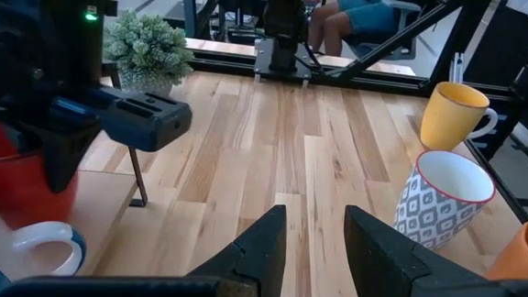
The Euclidean distance from the gripper fingertips to the blue mug located at <18, 241> is 18.9 cm.
The patterned mug located at <435, 219> is at a depth of 31.9 cm.
The left/right displacement of the patterned mug located at <435, 219> relative to the tool tip is 14.4 cm right.
The up/down offset of the patterned mug located at <435, 219> from the tool axis, in the tool frame, is 10.6 cm down.
